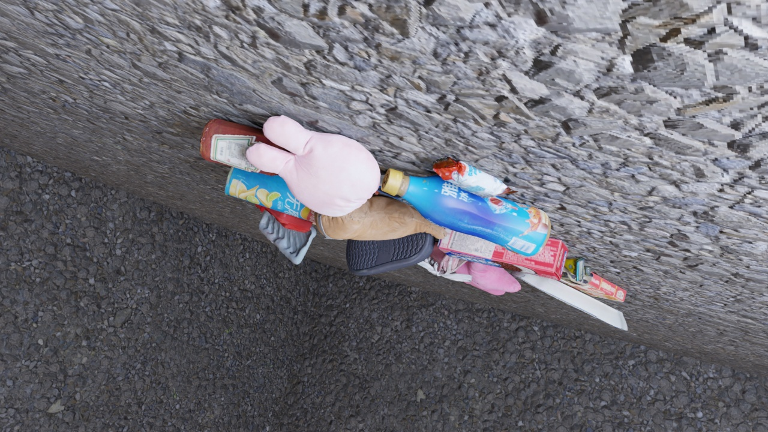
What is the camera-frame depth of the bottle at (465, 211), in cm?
69.4
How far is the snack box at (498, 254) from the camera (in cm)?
92.5
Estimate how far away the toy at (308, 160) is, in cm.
67.4
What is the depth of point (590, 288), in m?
1.109
